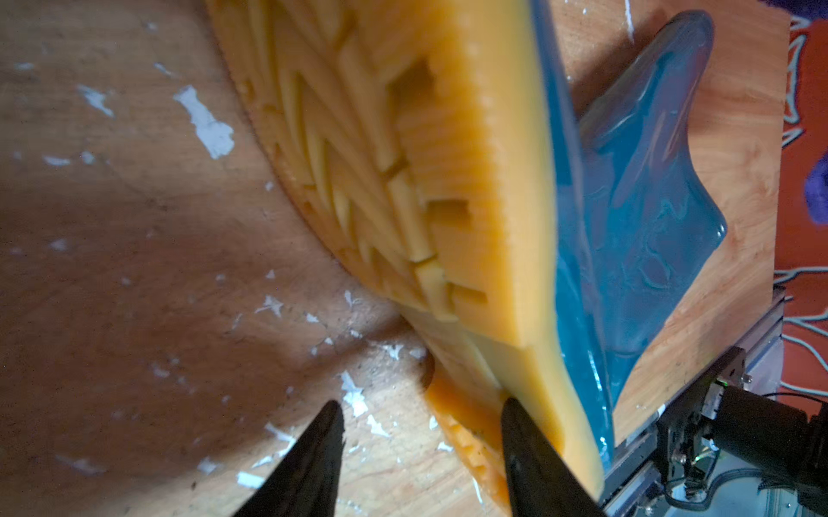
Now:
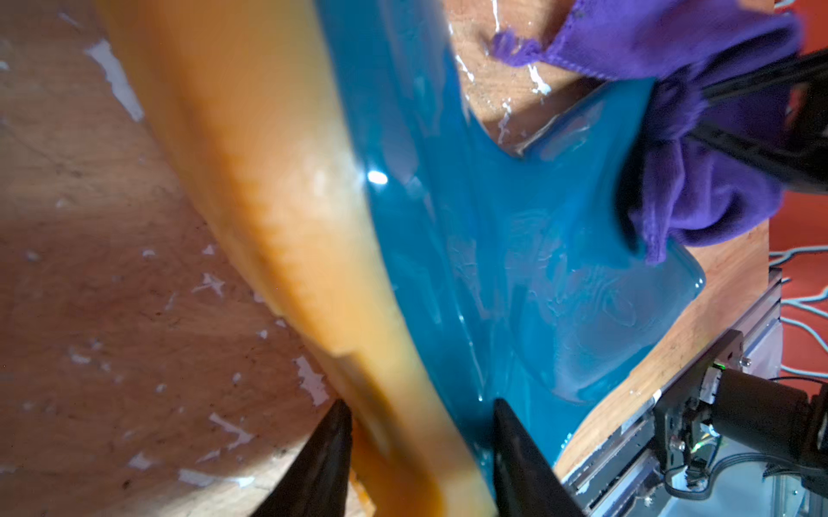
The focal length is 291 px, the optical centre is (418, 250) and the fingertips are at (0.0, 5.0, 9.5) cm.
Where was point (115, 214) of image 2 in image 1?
[194, 243]
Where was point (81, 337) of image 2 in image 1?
[162, 354]
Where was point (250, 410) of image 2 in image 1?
[299, 420]
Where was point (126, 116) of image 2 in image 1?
[206, 155]
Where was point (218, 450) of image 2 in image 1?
[271, 456]
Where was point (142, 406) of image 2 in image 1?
[210, 416]
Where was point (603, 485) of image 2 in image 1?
[607, 494]
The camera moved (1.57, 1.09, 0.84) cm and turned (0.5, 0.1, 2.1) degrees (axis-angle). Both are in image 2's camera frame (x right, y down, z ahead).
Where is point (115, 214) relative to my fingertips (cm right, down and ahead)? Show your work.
In image 1: (194, 243)
Lens distortion: small
Without the rotation = (194, 243) rotated by (-0.5, -0.1, -2.1) degrees = (193, 254)
Disparity in x = 193 - 115 = 78 px
Pixels from centre = 193 - 418 = -225 px
Depth = (focal length * move right - pixels from centre * move ahead) / disparity = (291 * 1.57 - (-225) * 0.84) / 78 = (456.87 - (-189)) / 78 = 645.87 / 78 = 8.3 cm
Right of the camera = (x - centre x) * depth / focal length = (115 - 418) * 8.3 / 291 = -8.6 cm
Down from the camera = (y - centre y) * depth / focal length = (214 - 250) * 8.3 / 291 = -1.0 cm
Offset = (right, down, depth) - fingertips = (-8.6, -1.0, 8.3) - (0.0, 5.0, 9.5) = (-8.6, -6.0, -1.2) cm
Between the fingers? no
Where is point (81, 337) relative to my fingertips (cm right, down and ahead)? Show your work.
In image 1: (162, 354)
Lens distortion: small
Without the rotation = (162, 354) rotated by (-0.5, -0.1, -2.1) degrees = (164, 366)
Disparity in x = 164 - 81 = 83 px
Pixels from centre = 164 - 418 = -254 px
Depth = (focal length * move right - pixels from centre * move ahead) / disparity = (291 * 1.57 - (-254) * 0.84) / 83 = (456.87 - (-213.36)) / 83 = 670.23 / 83 = 8.1 cm
Right of the camera = (x - centre x) * depth / focal length = (81 - 418) * 8.1 / 291 = -9.4 cm
Down from the camera = (y - centre y) * depth / focal length = (337 - 250) * 8.1 / 291 = 2.4 cm
Offset = (right, down, depth) - fingertips = (-9.4, 2.4, 8.1) - (0.0, 5.0, 9.5) = (-9.4, -2.6, -1.4) cm
Between the fingers? no
